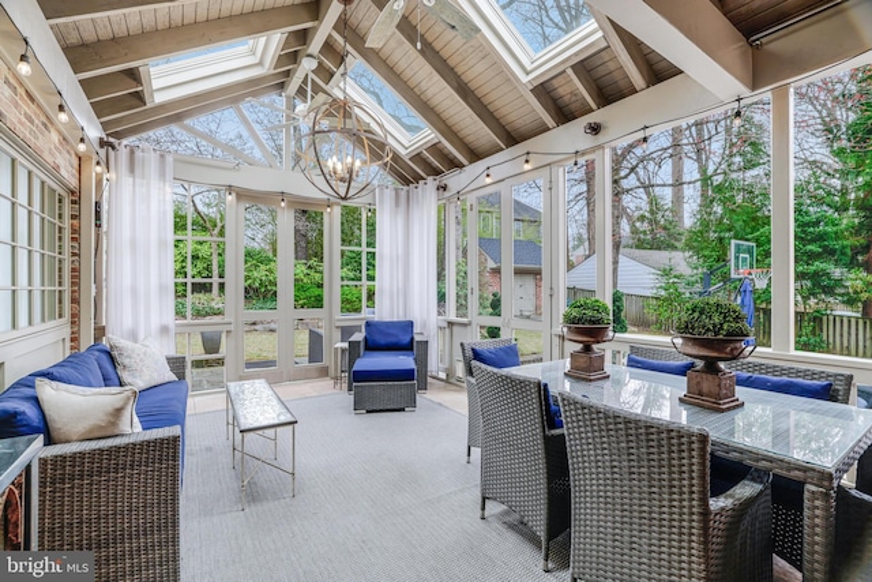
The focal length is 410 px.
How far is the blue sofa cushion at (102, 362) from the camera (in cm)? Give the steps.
Edge pixels: (93, 344), (118, 386)
Real size ≈ 35.3 cm
Size in the image = sqrt((118 - 93)^2 + (386 - 344)^2) = 49 px
Distance from the camera = focal length * real size / size in the image = 410 * 35.3 / 49 = 295.4 cm
